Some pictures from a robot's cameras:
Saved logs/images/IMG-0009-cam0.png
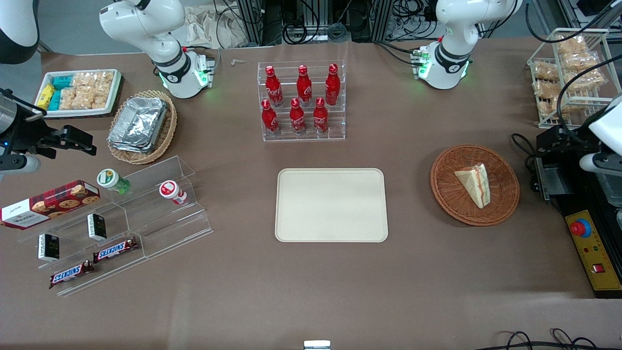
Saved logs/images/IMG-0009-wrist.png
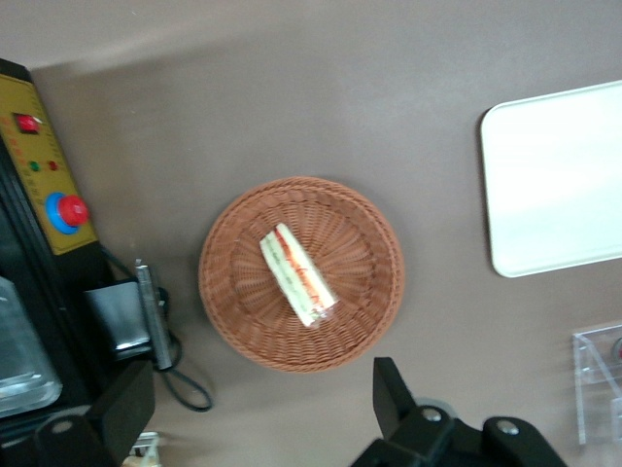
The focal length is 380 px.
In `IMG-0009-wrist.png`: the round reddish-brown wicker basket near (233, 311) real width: 11.5 inches.
